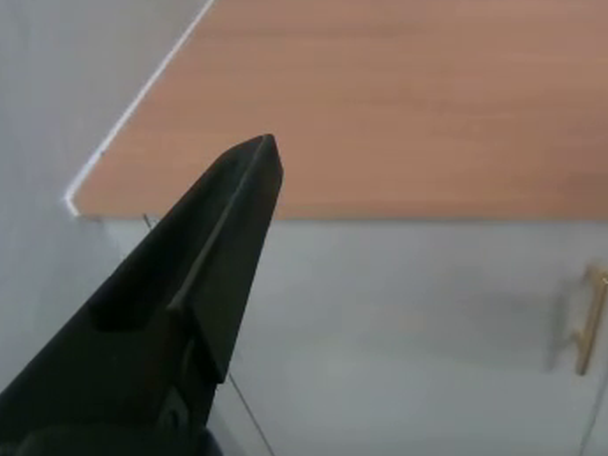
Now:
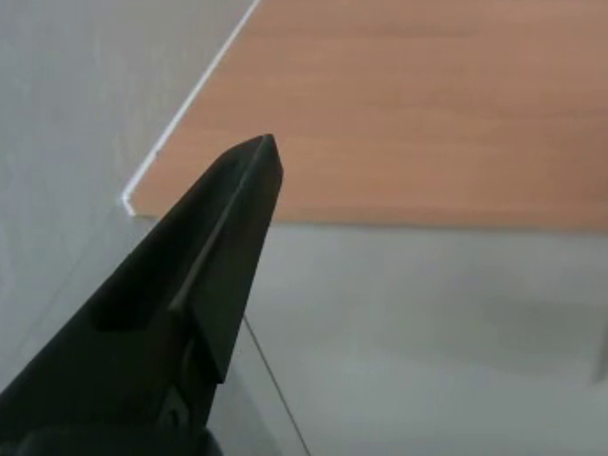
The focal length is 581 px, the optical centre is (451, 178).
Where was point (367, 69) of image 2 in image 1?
[315, 69]
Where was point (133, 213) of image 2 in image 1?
[76, 213]
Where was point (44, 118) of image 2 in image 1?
out of view
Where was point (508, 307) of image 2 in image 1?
[455, 297]
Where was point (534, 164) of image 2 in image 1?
[473, 156]
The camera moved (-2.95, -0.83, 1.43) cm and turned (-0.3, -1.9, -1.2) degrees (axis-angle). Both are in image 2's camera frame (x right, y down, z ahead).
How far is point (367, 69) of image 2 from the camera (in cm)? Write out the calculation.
In image 1: (315, 69)
Lens distortion: small
Without the rotation = (315, 69) rotated by (0.3, 1.9, 1.2) degrees = (337, 64)
Disparity in x = 337 - 367 = -30 px
Pixels from centre = 337 - 451 = -114 px
Depth = (focal length * move right - pixels from centre * move ahead) / disparity = (581 * (-2.95) - (-114) * 1.43) / (-30) = (-1713.95 - (-163.02)) / (-30) = -1550.93 / (-30) = 51.7 cm
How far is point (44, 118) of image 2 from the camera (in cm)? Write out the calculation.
In image 1: out of view, so can't triangulate
Depth ≈ 32.9 cm
